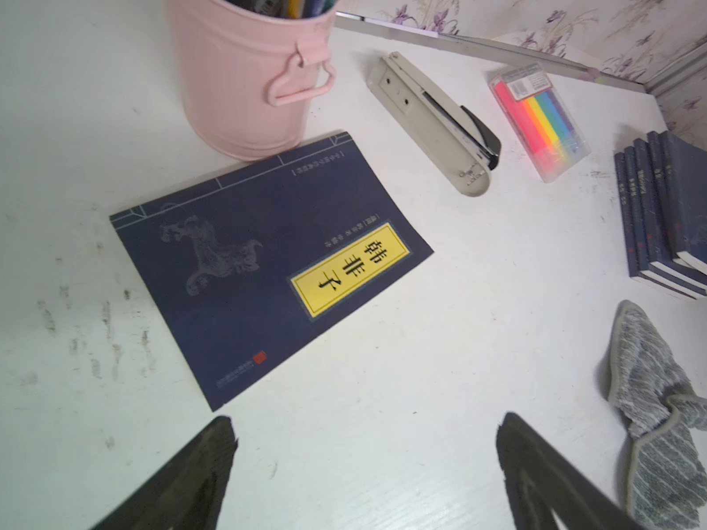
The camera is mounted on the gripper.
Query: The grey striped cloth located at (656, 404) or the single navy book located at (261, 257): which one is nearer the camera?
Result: the single navy book
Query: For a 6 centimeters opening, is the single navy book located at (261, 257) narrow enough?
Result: no
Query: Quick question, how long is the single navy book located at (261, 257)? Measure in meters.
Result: approximately 0.183 meters
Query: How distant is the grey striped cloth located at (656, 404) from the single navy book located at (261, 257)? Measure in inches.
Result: approximately 16.1 inches
